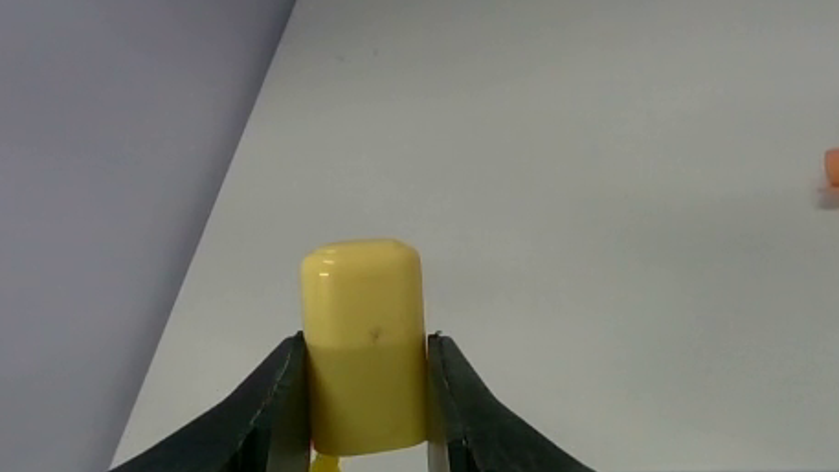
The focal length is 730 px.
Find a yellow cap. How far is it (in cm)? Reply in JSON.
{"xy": [362, 285], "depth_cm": 13.6}
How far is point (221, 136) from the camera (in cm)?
74.3
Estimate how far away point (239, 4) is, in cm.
74.6
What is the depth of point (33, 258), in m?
0.636
